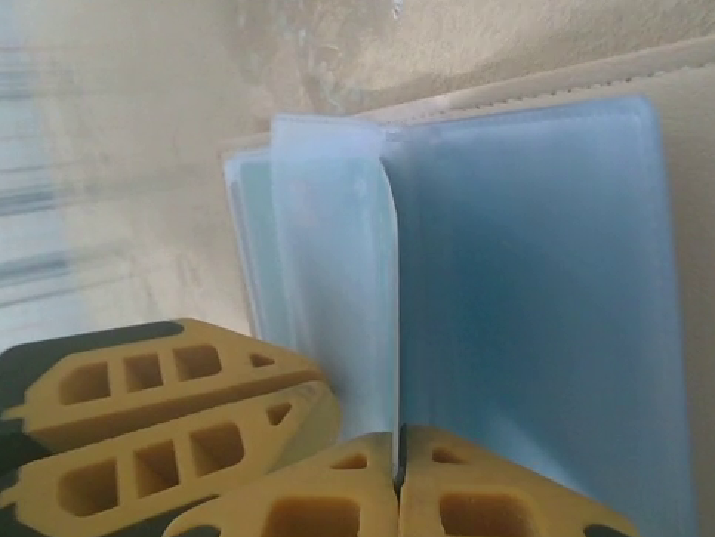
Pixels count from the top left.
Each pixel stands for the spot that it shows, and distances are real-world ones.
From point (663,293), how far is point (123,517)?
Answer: 9.7cm
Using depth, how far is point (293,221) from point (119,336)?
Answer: 5.0cm
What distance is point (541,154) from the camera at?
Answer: 8.9cm
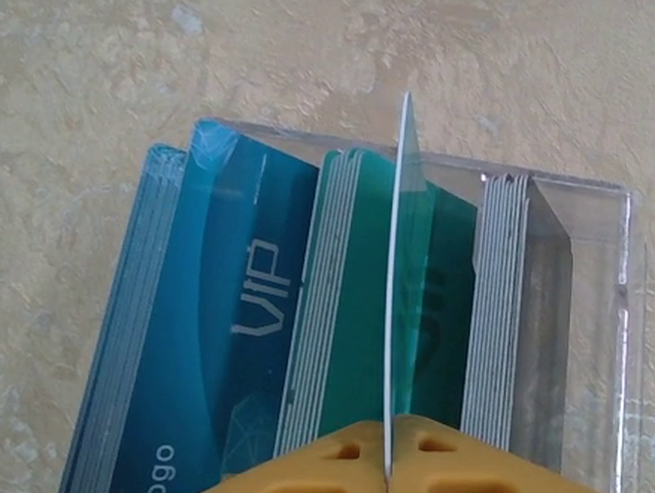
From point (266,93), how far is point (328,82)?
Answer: 2.2cm
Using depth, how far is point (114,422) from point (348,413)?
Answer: 4.3cm
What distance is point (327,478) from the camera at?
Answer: 7.3cm
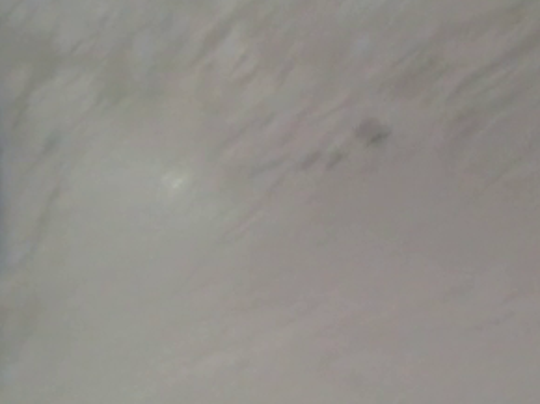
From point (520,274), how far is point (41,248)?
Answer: 20.5cm
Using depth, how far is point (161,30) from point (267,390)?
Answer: 15.9cm
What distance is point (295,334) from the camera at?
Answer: 24.8cm
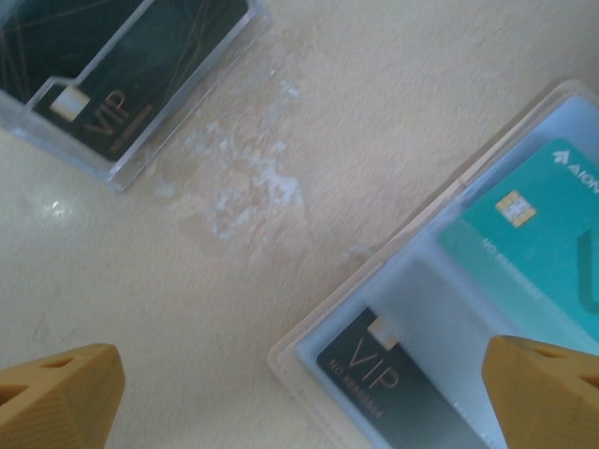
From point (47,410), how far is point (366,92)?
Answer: 14.7cm
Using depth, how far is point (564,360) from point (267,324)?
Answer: 10.0cm
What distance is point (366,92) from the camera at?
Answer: 15.4cm
